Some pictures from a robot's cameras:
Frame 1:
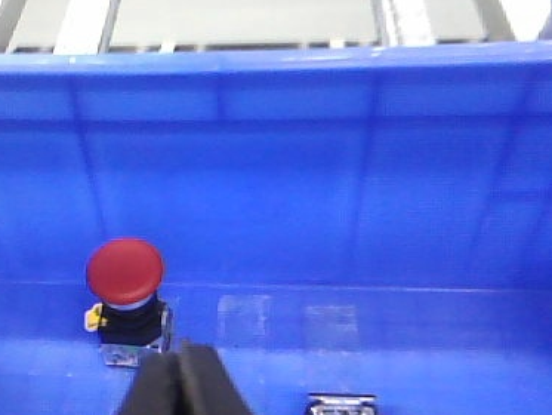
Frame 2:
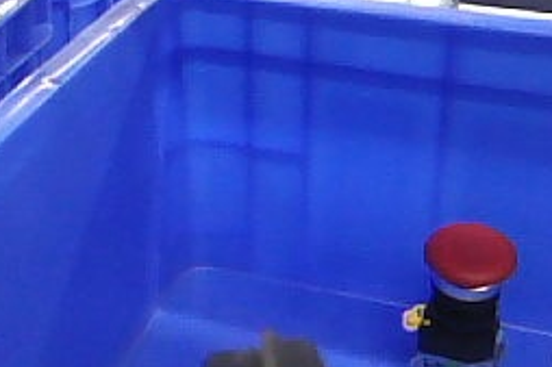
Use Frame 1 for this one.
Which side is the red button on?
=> left
